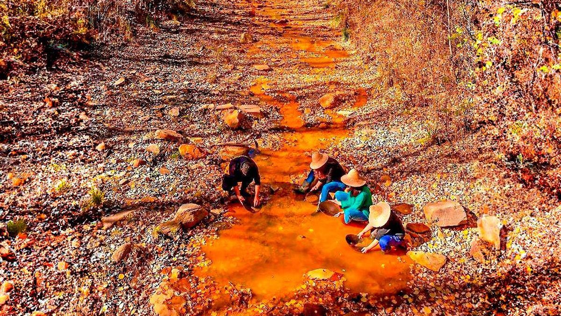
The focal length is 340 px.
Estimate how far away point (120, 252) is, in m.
4.324
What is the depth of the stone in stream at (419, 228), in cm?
481.6
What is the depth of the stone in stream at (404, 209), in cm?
519.5
